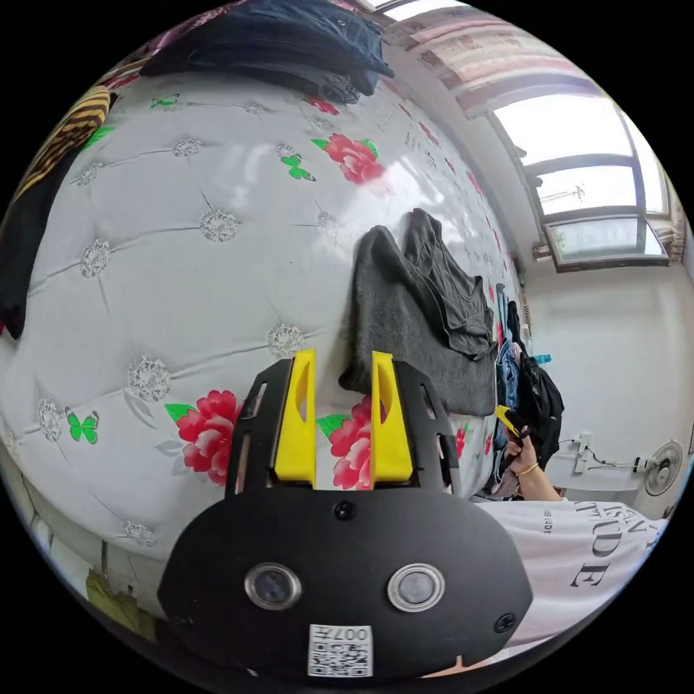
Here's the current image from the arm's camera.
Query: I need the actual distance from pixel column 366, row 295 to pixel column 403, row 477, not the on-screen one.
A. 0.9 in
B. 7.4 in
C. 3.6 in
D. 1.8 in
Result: B
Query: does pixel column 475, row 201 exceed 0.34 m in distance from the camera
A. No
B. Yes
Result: B
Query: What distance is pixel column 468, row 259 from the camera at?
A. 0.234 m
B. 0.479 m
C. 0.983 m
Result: B
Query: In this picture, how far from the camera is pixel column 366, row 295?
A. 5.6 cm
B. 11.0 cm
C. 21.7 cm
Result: C
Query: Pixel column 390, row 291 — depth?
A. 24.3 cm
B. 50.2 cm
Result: A
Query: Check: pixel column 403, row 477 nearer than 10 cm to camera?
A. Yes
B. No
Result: A
